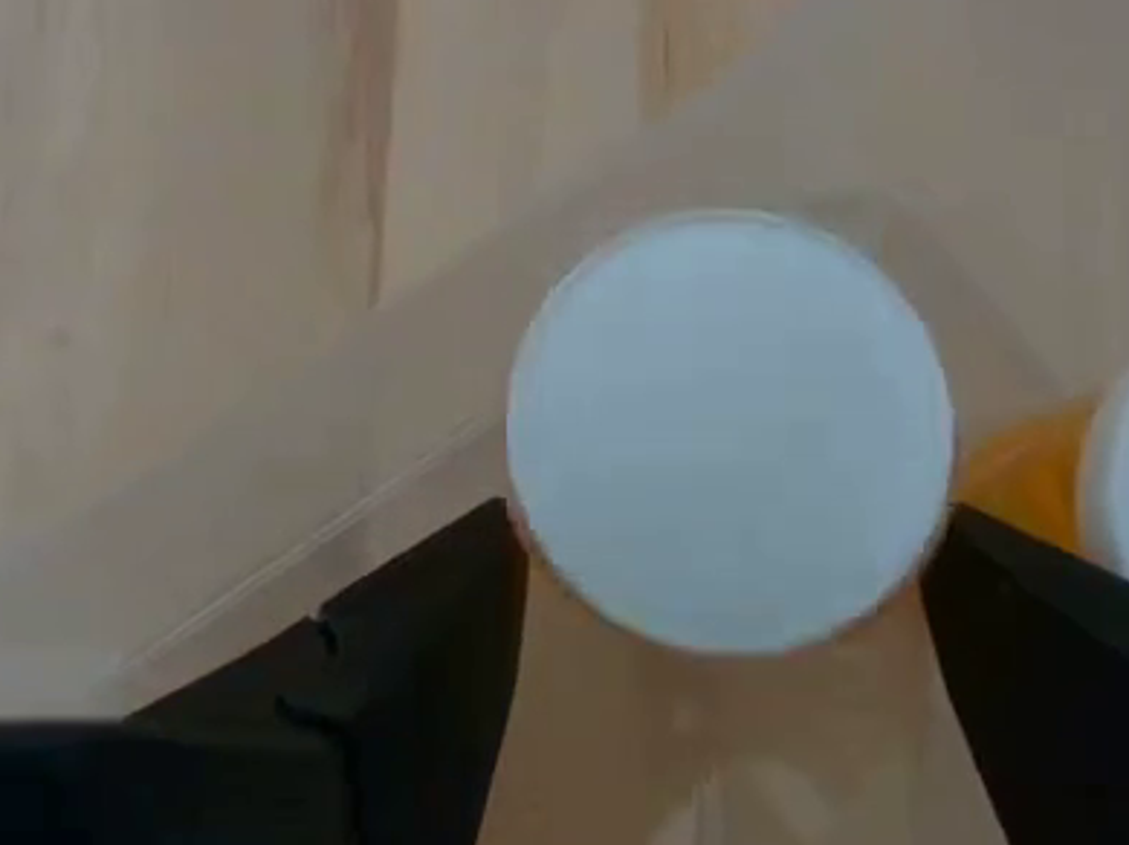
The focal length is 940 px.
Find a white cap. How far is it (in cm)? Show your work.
Pixel: (733, 421)
Endpoints: (508, 432), (953, 432)
Size in pixels = 953 - 508 = 445 px
Real size ≈ 3.9 cm
Depth = focal length * real size / size in pixels = 940 * 3.9 / 445 = 8.2 cm
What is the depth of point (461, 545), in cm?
9.0
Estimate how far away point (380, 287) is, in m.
0.176
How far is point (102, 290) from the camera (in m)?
0.172
